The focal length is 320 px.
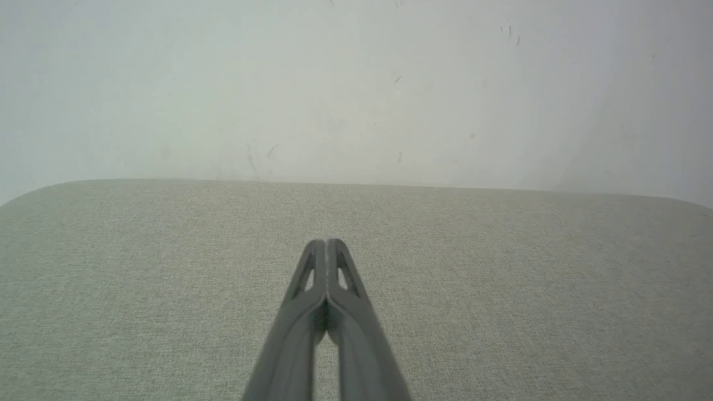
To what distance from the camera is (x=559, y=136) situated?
2.021ft

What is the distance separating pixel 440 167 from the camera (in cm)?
61.9

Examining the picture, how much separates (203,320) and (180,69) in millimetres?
416

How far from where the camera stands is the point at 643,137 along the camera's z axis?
641 mm

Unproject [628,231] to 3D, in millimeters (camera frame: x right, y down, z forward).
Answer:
(329, 37, 401)

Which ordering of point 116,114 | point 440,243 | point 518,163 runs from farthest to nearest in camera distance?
point 518,163 > point 116,114 > point 440,243

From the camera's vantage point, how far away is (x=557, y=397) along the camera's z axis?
0.650ft

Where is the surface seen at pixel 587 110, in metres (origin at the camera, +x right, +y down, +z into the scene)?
(0.413, -0.161, 0.595)

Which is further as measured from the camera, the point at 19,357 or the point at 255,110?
the point at 255,110

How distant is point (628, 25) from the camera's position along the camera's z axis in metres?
0.522

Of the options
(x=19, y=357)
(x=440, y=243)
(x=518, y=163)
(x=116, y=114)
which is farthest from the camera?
(x=518, y=163)

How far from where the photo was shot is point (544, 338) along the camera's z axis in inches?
9.15

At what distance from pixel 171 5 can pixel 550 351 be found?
0.580 metres

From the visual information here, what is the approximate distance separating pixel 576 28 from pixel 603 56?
0.251ft

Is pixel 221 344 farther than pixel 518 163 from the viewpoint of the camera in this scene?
No

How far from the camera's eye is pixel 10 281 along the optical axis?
23.4 cm

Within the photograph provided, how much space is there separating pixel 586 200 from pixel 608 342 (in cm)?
31.1

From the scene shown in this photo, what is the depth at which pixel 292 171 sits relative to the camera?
0.586 m

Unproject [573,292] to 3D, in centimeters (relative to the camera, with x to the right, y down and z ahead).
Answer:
(18.2, 7.7, 27.8)

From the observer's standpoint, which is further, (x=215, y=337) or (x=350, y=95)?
(x=350, y=95)

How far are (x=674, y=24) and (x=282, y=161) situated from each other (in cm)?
69.5

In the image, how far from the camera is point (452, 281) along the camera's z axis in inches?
10.72

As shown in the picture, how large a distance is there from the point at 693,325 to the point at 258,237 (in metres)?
0.377
